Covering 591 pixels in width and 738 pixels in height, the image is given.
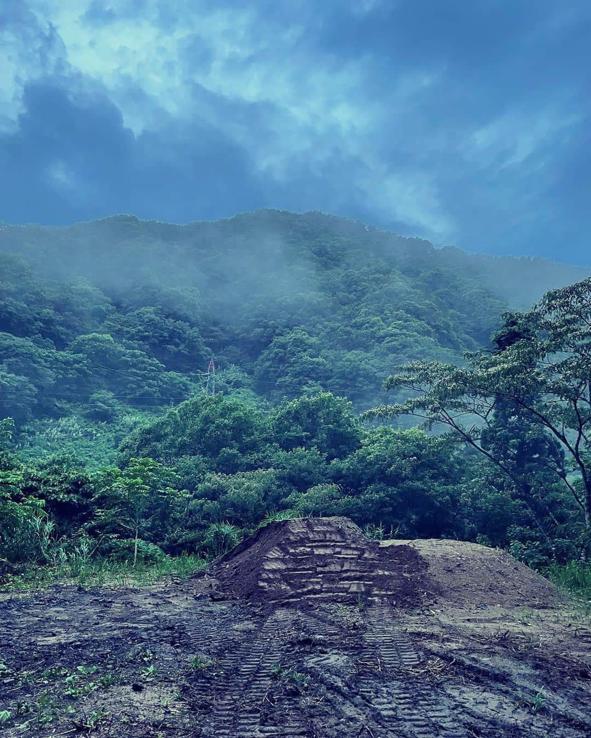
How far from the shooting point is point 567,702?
3.83 m

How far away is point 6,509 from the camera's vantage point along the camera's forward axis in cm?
982

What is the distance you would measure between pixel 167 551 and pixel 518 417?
35.3ft

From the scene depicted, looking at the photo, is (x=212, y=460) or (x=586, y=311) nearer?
(x=586, y=311)

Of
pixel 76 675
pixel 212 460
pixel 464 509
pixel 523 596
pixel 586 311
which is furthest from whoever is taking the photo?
pixel 212 460

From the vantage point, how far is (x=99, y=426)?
3691cm

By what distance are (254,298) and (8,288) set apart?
27033 millimetres

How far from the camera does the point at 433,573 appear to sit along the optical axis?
860 centimetres

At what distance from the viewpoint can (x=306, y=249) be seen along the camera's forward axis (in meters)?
79.7

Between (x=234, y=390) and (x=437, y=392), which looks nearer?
(x=437, y=392)

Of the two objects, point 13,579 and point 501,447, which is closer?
point 13,579

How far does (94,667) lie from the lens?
4.32 metres

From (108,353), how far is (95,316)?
398 inches

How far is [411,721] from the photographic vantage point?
11.3ft

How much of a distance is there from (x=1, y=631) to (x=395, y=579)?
557 cm

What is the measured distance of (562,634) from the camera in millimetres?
6008

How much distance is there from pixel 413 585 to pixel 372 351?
40.2 metres

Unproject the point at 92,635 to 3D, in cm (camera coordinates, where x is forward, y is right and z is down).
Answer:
(559, -218, 287)

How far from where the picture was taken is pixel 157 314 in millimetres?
56531

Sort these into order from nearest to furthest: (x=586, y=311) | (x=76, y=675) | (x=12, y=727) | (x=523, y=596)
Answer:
1. (x=12, y=727)
2. (x=76, y=675)
3. (x=523, y=596)
4. (x=586, y=311)

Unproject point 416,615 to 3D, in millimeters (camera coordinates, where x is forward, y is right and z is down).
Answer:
(7047, 1635, 3340)

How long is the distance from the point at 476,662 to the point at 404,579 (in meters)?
3.71

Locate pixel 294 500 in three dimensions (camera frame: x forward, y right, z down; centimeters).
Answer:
(1581, -2, 400)
